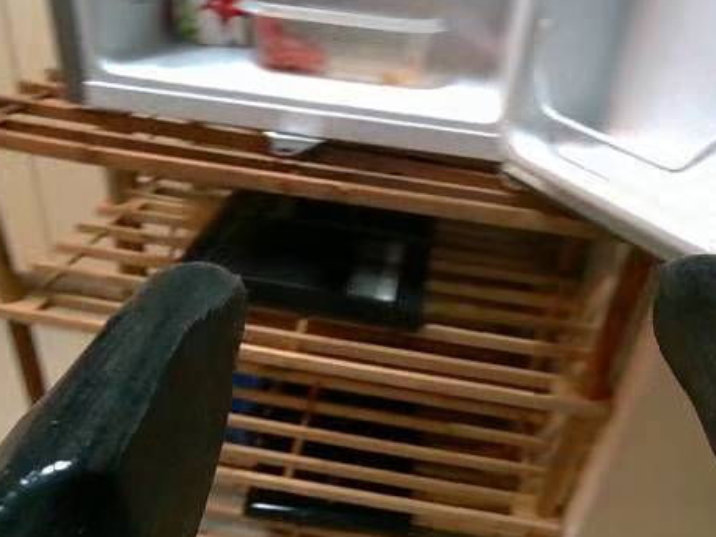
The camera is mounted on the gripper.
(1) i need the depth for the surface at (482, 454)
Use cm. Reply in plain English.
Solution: The surface at (482, 454) sits 77.7 cm from the camera.
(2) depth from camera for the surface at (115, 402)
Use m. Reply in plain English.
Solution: Seen from the camera, the surface at (115, 402) lies at a depth of 0.065 m.
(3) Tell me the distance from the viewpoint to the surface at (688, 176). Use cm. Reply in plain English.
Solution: The surface at (688, 176) sits 31.0 cm from the camera.
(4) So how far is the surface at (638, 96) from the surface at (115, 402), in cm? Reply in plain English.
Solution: As the crow flies, the surface at (638, 96) to the surface at (115, 402) is 36.8 cm.
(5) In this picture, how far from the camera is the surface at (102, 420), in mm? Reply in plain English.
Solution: The camera is separated from the surface at (102, 420) by 64 mm.
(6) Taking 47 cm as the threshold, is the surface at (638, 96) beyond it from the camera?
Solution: No
